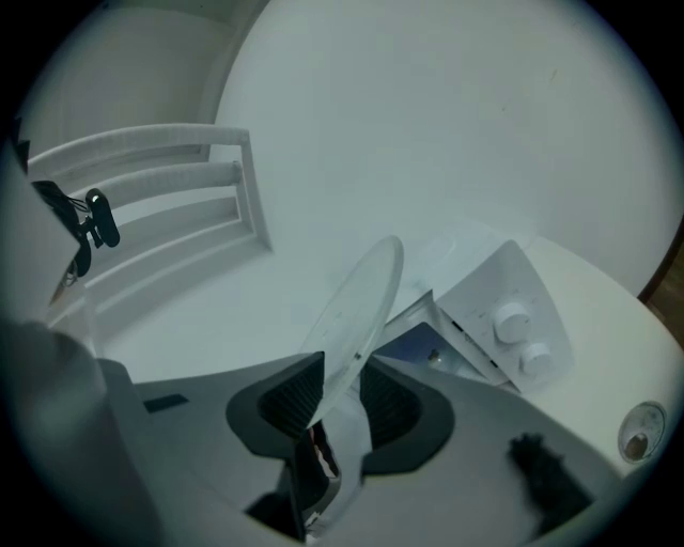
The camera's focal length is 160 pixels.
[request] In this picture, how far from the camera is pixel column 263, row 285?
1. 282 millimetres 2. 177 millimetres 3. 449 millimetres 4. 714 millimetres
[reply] 4.
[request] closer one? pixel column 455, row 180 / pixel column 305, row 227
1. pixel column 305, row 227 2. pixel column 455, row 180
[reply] 2.
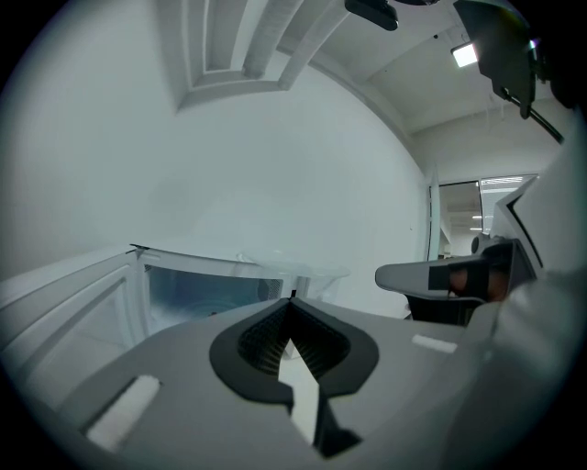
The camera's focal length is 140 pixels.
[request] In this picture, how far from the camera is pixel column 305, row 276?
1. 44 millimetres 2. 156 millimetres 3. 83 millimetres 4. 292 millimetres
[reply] 4.
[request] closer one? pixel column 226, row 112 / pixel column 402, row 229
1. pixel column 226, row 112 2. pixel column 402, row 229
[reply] 1.
